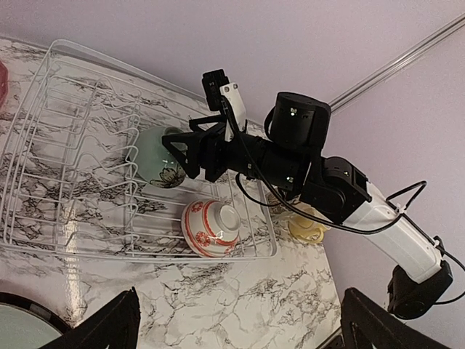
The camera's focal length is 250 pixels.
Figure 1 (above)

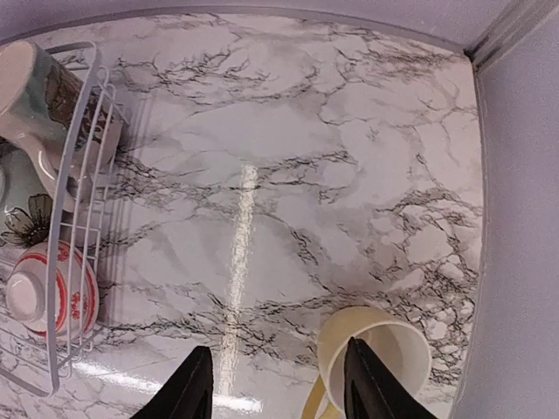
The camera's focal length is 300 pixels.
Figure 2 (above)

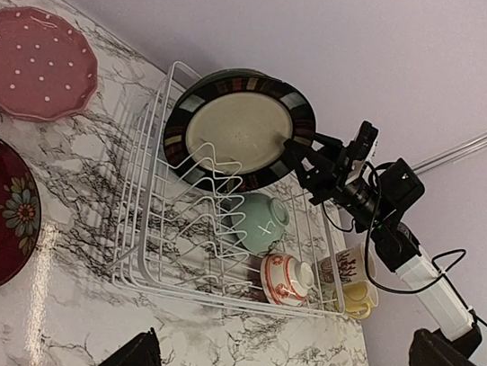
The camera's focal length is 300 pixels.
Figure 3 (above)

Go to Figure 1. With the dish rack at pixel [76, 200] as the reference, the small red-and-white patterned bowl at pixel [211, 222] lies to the right in the picture.
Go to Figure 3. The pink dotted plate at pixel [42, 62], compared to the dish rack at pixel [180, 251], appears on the left side in the image.
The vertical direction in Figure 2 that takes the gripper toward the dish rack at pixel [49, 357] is down.
